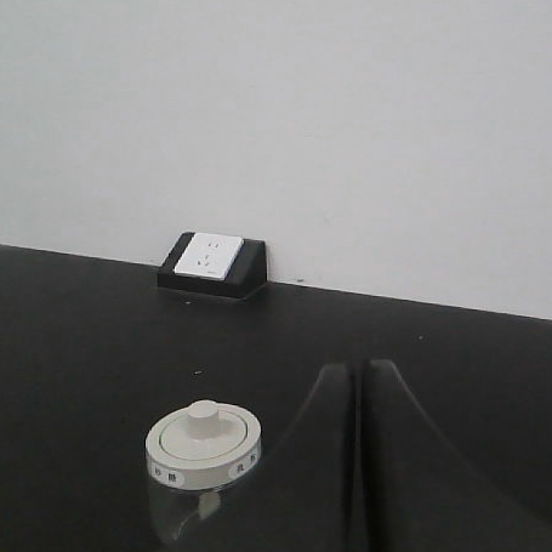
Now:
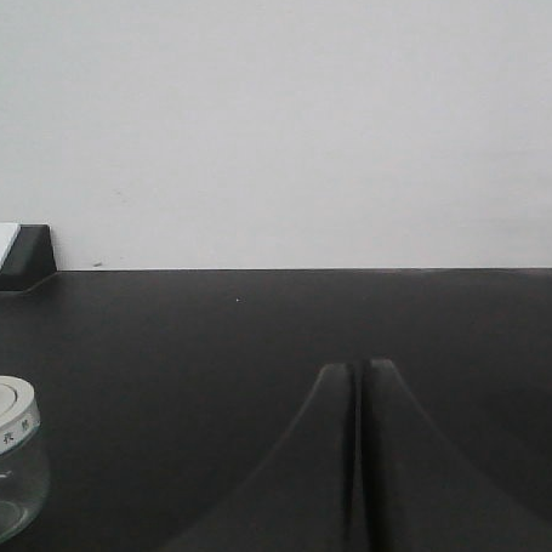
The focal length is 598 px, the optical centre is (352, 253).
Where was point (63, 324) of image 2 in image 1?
[271, 338]
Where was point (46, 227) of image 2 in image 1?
[263, 243]
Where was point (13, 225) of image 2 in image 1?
[238, 238]
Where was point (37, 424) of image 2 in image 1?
[259, 456]
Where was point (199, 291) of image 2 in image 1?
[387, 322]
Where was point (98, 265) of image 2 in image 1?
[301, 280]
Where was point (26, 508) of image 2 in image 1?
hidden
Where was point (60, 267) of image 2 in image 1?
[270, 279]
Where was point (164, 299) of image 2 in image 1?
[355, 325]
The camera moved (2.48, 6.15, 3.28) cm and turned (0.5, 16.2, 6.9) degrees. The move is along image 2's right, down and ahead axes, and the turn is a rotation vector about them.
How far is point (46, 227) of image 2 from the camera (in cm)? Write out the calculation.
Same point in image 1: (263, 243)
Lens distortion: small
With the camera's turn undone = (263, 243) rotated by (-0.5, -16.2, -6.9) degrees = (78, 270)
Disparity in y = 270 - 227 = 43 px
Pixels from centre = 270 - 253 = 17 px
Depth = (focal length * move down - pixels from centre * move ahead) / disparity = (598 * 6.15 - 17 * 3.28) / 43 = (3677.7 - 55.76) / 43 = 3621.94 / 43 = 84.2 cm
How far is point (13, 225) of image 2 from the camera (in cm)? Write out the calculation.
Same point in image 1: (238, 238)
Lens distortion: small
With the camera's turn undone = (238, 238) rotated by (-0.5, -16.2, -6.9) degrees = (47, 268)
Disparity in y = 268 - 225 = 43 px
Pixels from centre = 268 - 253 = 15 px
Depth = (focal length * move down - pixels from centre * move ahead) / disparity = (598 * 6.15 - 15 * 3.28) / 43 = (3677.7 - 49.2) / 43 = 3628.5 / 43 = 84.4 cm
